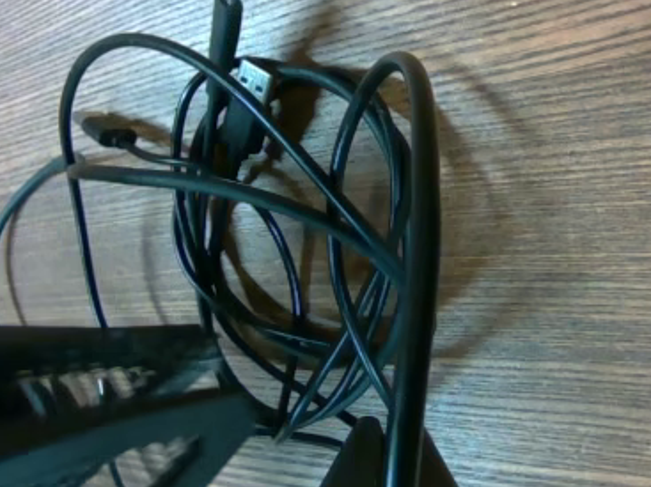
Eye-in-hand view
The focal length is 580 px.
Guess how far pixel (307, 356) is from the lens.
roughly 209 millimeters
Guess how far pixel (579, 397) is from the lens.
roughly 162 millimeters
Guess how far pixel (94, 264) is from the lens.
roughly 270 millimeters
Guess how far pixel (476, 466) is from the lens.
roughly 186 millimeters
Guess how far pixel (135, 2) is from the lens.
roughly 226 millimeters
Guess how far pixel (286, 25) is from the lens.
roughly 192 millimeters
